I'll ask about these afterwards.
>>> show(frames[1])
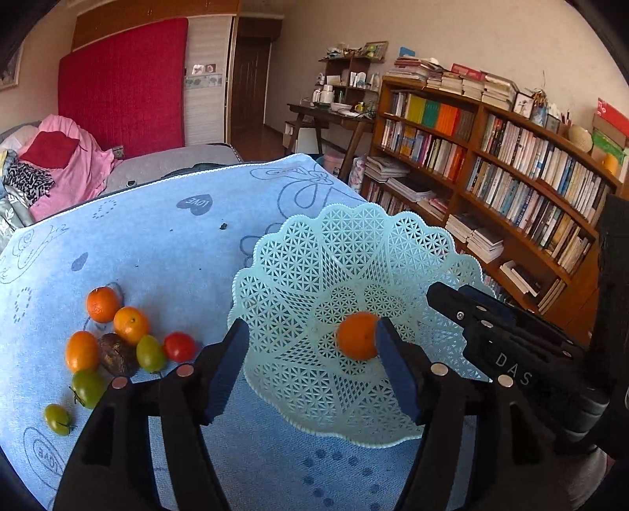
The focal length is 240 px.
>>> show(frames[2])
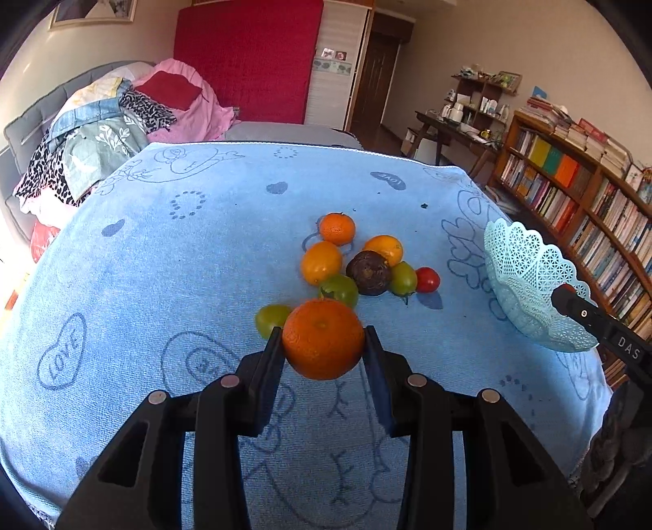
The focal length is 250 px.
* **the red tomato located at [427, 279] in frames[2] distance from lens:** 23 cm
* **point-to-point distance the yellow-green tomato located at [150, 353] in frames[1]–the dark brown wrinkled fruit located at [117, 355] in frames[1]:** 3 cm
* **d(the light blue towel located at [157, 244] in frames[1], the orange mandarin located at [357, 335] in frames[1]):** 27 cm
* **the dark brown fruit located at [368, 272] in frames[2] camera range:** 22 cm
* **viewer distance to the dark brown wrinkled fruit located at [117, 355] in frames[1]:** 13 cm
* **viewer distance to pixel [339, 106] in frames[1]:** 167 cm
